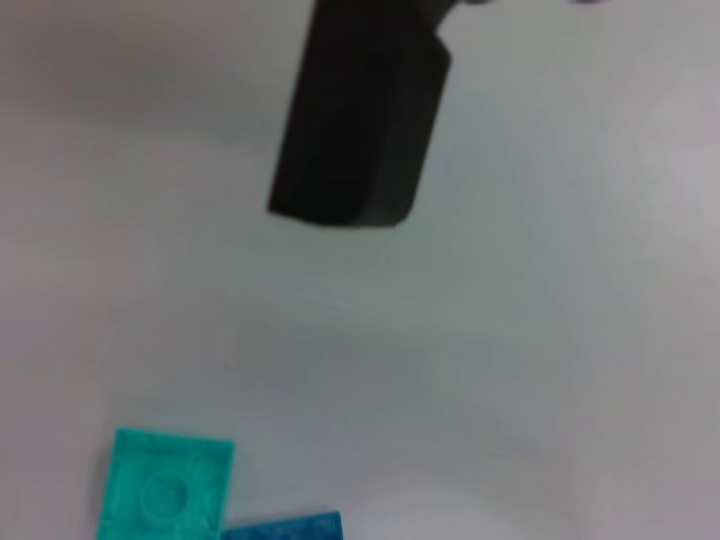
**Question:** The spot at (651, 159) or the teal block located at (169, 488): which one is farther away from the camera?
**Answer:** The spot at (651, 159) is the more distant one.

